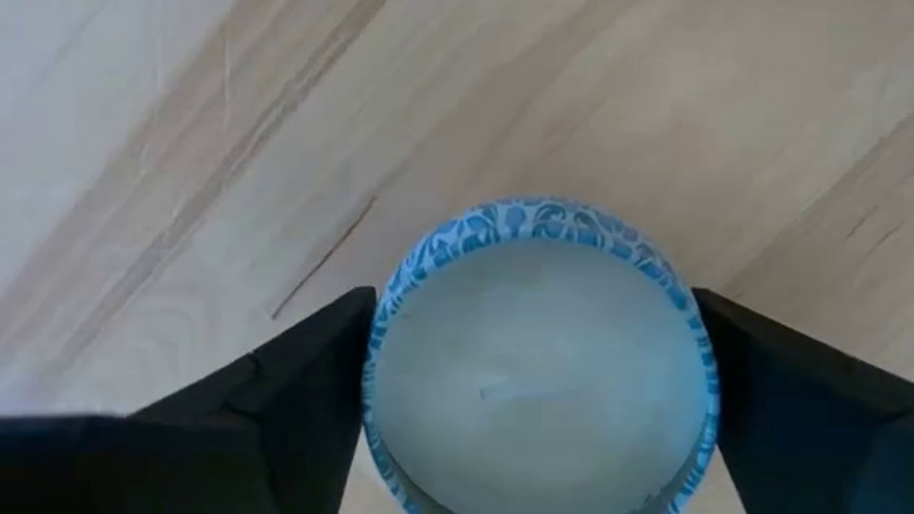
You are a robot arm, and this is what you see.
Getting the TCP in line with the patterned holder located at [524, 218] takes 0.5 centimetres to the left and 2.8 centimetres up.
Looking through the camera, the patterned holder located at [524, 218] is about 8.0 centimetres away.
